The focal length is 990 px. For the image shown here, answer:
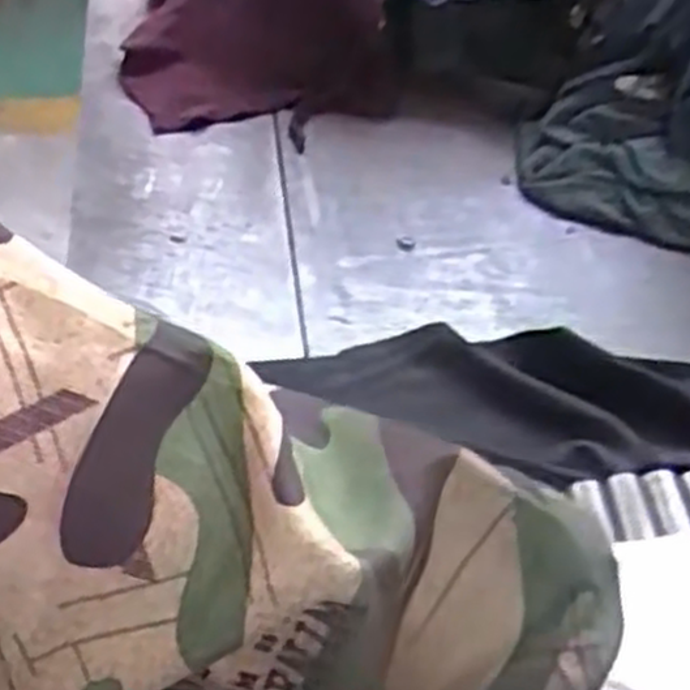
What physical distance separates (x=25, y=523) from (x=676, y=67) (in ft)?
1.469

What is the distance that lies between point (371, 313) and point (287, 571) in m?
0.260

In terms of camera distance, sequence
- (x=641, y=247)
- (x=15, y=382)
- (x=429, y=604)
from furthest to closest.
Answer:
(x=641, y=247), (x=429, y=604), (x=15, y=382)

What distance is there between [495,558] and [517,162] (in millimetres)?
330

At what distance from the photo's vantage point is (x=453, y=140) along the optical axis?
55.6 centimetres

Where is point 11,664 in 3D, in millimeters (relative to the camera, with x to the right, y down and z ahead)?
(-73, 71, 205)

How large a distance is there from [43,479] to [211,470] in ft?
0.132

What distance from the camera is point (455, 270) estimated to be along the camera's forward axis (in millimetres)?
483

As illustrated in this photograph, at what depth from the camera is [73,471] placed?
0.201 metres

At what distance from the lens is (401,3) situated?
0.561m

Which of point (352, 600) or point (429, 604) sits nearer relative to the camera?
point (352, 600)

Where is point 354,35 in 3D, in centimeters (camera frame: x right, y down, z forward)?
(0.1, -15.9, 55.7)

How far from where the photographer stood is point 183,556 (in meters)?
0.215

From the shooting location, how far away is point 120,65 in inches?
22.62

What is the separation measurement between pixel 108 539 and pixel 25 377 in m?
0.039

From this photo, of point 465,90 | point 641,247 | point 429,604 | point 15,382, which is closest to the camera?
point 15,382

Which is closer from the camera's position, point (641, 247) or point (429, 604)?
point (429, 604)

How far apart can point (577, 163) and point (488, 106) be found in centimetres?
6.9

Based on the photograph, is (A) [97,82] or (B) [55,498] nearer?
(B) [55,498]

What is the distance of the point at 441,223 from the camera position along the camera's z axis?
0.507 metres

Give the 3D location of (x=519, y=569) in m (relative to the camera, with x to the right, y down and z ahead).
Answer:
(0.041, 0.054, 0.243)

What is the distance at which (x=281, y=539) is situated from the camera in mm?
212

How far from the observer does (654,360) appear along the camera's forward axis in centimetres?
44.7
